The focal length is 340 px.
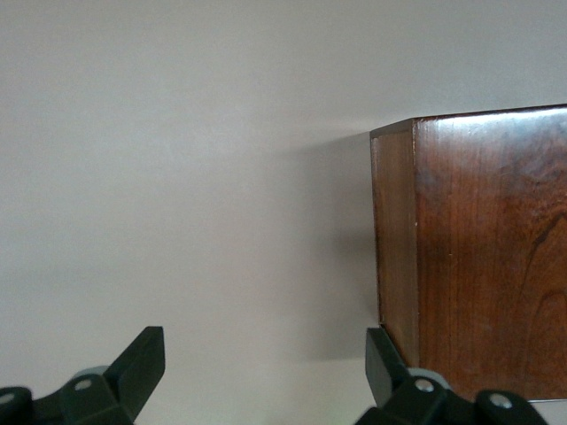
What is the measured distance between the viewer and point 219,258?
2.001 ft

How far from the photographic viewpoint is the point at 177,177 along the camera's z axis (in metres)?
0.588

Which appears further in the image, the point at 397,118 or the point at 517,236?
the point at 397,118

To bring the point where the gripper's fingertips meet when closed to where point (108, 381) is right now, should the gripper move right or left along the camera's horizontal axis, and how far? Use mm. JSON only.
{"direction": "left", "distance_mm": 49}

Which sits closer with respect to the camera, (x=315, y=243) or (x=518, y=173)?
(x=518, y=173)

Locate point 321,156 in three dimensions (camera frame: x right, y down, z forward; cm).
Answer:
(5.8, -10.0, 57.4)

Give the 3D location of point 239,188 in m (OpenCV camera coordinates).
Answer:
(-0.080, -0.048, 0.587)

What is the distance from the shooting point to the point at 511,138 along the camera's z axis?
1.173 feet

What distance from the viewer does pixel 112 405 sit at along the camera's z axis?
3.41 inches

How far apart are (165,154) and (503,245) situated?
1.672 ft

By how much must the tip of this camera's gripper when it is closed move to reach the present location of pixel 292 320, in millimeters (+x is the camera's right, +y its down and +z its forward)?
(22, 127, 461)

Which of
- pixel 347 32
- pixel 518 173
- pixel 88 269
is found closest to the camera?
pixel 518 173

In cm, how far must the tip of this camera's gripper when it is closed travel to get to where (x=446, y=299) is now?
29.8

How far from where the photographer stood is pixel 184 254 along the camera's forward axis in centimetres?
61.1

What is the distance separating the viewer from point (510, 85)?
54.5 centimetres

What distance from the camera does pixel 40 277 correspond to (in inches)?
24.62

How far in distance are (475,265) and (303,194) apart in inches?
11.37

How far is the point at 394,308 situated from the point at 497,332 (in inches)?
5.50

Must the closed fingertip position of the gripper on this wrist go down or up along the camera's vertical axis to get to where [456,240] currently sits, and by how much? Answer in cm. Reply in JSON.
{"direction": "up", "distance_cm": 3.6}

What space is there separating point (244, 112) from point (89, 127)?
26.5 cm

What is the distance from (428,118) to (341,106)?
223mm

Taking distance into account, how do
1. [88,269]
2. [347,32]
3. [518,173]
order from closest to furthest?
[518,173], [347,32], [88,269]

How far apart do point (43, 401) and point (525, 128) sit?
17.19 inches

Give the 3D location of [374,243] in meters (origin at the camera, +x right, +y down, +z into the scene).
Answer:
(0.153, 0.046, 0.596)

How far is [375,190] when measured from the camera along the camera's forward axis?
57.2cm

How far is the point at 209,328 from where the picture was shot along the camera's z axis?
63.4 centimetres
